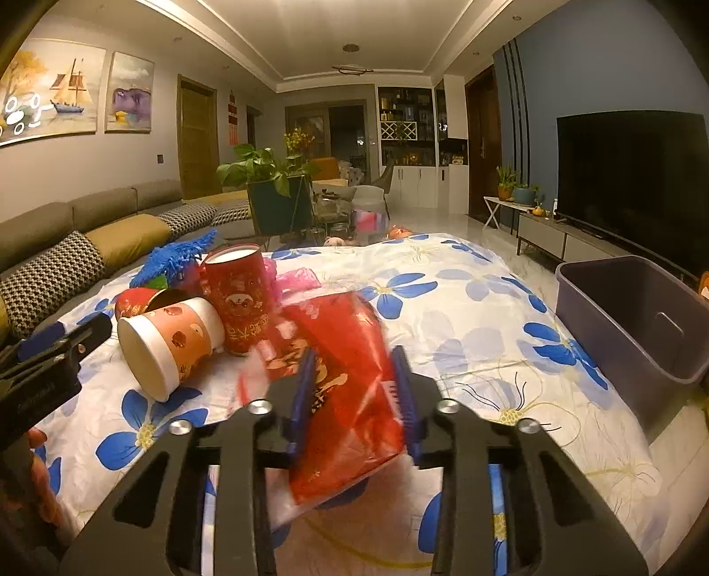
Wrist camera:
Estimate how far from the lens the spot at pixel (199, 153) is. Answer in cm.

Roughly 268.8 cm

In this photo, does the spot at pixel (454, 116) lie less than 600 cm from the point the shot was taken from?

Yes

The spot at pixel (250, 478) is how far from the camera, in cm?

Roughly 4.8 cm

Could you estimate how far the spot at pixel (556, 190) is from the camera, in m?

Roughly 1.901 m

